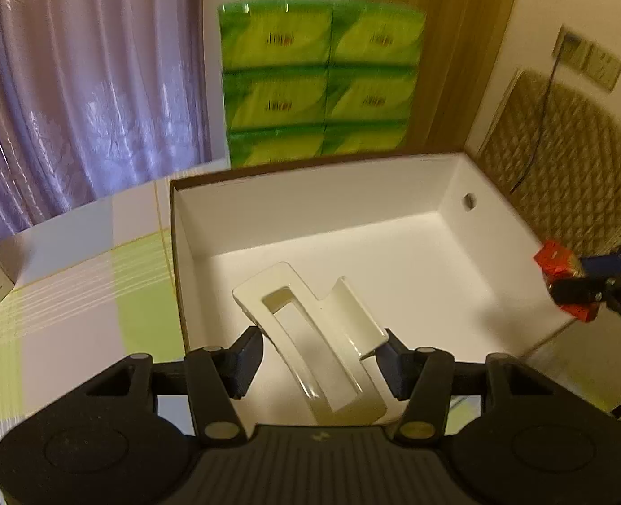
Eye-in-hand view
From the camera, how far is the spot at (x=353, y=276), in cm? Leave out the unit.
37.4
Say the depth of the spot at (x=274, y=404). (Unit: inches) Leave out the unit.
10.8
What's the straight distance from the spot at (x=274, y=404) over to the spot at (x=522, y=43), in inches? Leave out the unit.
35.0
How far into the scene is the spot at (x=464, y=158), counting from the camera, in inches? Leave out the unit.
14.5
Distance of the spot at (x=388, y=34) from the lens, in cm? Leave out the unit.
35.0
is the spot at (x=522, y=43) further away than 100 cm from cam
nope
